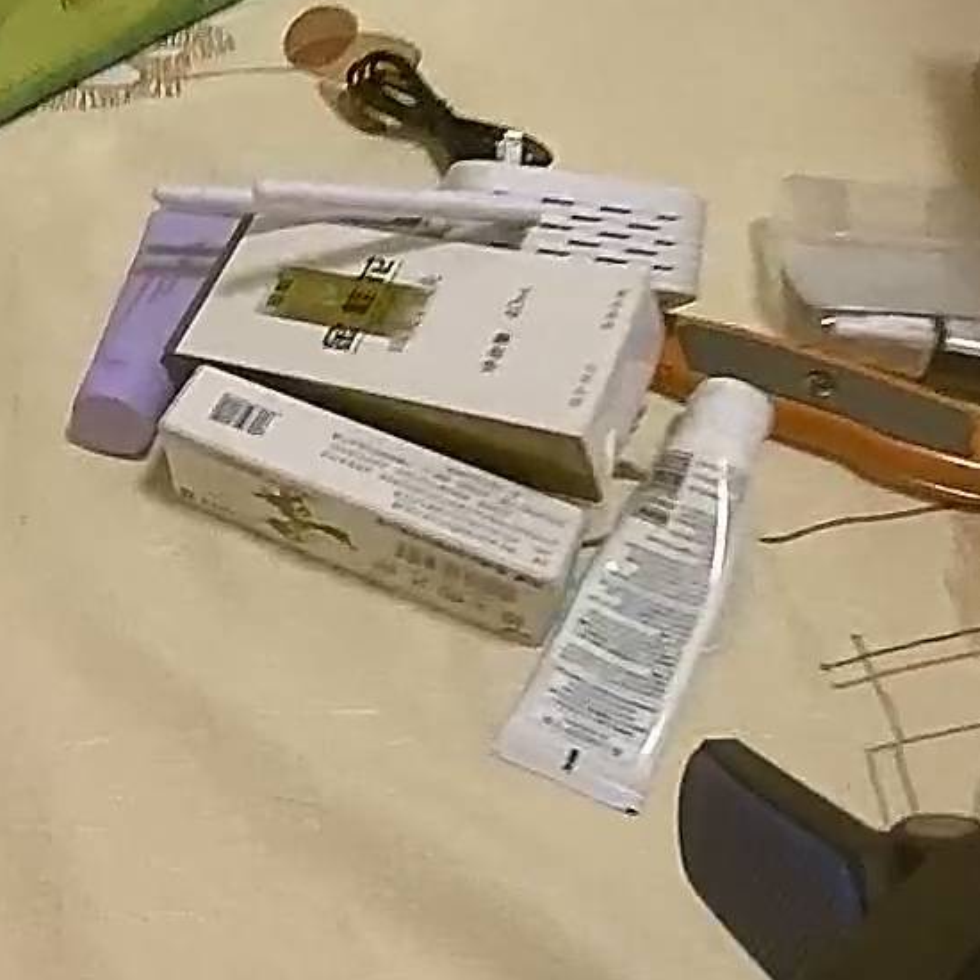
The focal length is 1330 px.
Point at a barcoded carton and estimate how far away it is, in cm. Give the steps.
Position in the image: (375, 522)
Opposite edges: (158, 426), (572, 585)
Span in the image = sqrt((572 - 158)^2 + (585 - 426)^2) = 443 px
Real span: about 13.0 cm
Depth = focal length * real span / span in the image = 1330 * 13.0 / 443 = 39.0 cm
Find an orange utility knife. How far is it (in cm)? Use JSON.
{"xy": [838, 412], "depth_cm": 41.2}
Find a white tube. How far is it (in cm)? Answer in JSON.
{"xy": [631, 599], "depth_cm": 38.5}
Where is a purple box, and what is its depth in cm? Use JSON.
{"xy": [143, 334], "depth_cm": 43.1}
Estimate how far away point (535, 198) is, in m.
0.411
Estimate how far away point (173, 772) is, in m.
0.369
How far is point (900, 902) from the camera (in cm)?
8.3
